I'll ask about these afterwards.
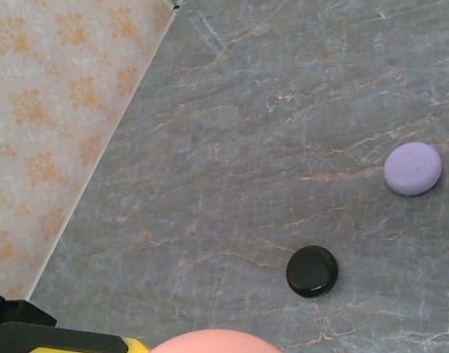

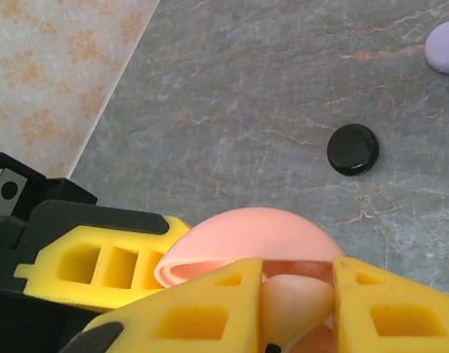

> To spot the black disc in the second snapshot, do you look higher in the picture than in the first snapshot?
yes
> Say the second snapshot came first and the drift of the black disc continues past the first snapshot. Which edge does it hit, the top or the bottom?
the bottom
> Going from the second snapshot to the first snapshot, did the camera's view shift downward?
no
